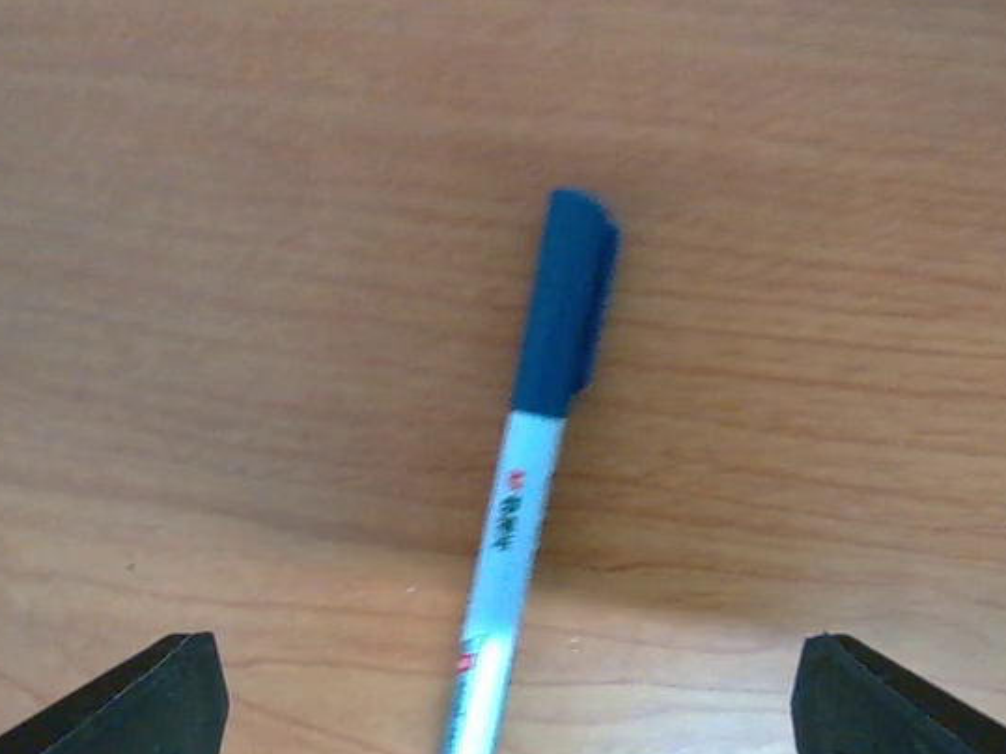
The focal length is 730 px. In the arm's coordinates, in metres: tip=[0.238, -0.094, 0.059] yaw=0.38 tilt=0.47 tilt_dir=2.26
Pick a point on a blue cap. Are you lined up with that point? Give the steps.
Blue cap: at (577, 295)
Going straight down, the gripper lands at: (547, 595)
Offset right in the image ~ 0.006 m
Offset up in the image ~ 0.057 m
Image right, in the arm's axes = (cos(yaw), sin(yaw)) = (cos(0.38), sin(0.38)) = (0.929, 0.371)
Image up, in the arm's axes = (-sin(yaw), cos(yaw)) = (-0.371, 0.929)
Move = offset right * image right + offset up * image up = 0.006 * (0.929, 0.371) + 0.057 * (-0.371, 0.929) = (-0.016, 0.055) m
Goal = tip + move = (0.238, -0.094) + (-0.016, 0.055) = (0.222, -0.039) m
Length of the move = sqrt((-0.016)**2 + 0.055**2) = 0.057 m
Lined up (within 0.02 m)? 0.057 >= 0.02, so no
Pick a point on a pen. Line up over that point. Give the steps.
Pen: at (542, 433)
Going straight down, the gripper lands at: (547, 595)
Offset right in the image ~ 0.001 m
Offset up in the image ~ 0.031 m
Image right, in the arm's axes = (cos(yaw), sin(yaw)) = (cos(0.38), sin(0.38)) = (0.929, 0.371)
Image up, in the arm's axes = (-sin(yaw), cos(yaw)) = (-0.371, 0.929)
Move = offset right * image right + offset up * image up = 0.001 * (0.929, 0.371) + 0.031 * (-0.371, 0.929) = (-0.011, 0.029) m
Goal = tip + move = (0.238, -0.094) + (-0.011, 0.029) = (0.227, -0.065) m
Length of the move = sqrt((-0.011)**2 + 0.029**2) = 0.031 m
Already lined up (within 0.02 m)? 0.031 >= 0.02, so no
